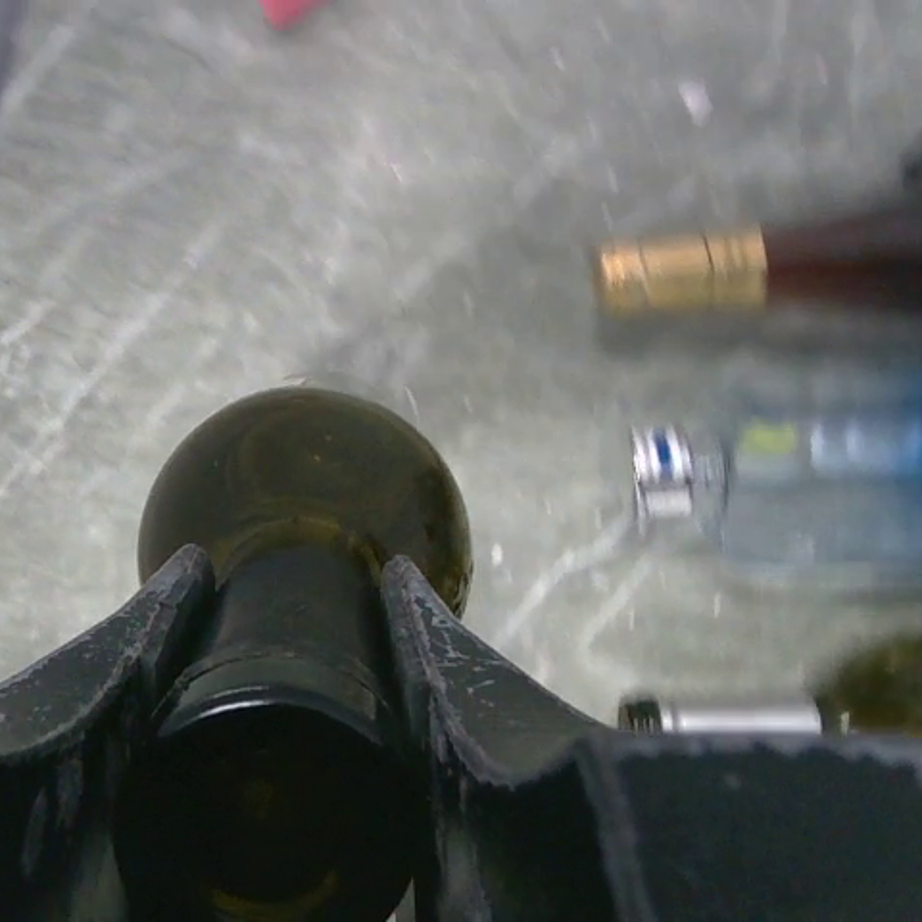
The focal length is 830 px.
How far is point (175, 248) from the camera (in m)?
0.407
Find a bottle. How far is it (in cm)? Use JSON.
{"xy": [241, 504], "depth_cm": 16.3}
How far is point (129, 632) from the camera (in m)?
0.100
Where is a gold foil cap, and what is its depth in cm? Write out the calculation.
Position in the image: (698, 269)
Endpoints: (596, 280), (768, 266)
Size in the image = sqrt((768 - 596)^2 + (280 - 266)^2) = 173 px
Actual size ≈ 6.3 cm
Distance = focal length * actual size / size in the image = 830 * 6.3 / 173 = 30.2 cm
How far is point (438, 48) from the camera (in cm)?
38.1
